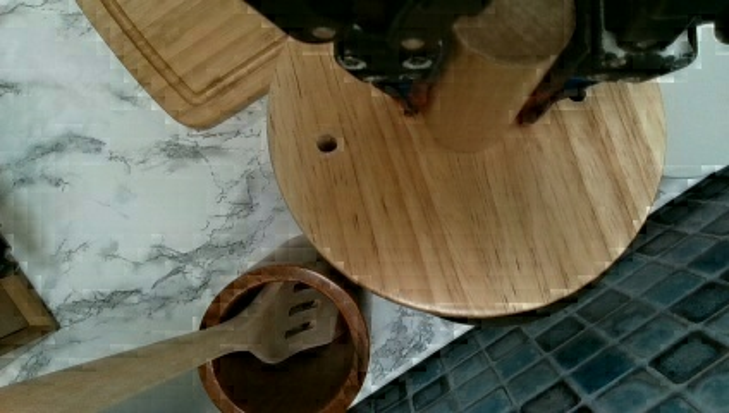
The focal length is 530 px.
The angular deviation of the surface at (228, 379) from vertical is 4°.
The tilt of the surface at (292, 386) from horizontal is 88°.
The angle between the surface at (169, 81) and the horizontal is 1°.
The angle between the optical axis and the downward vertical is 4°.
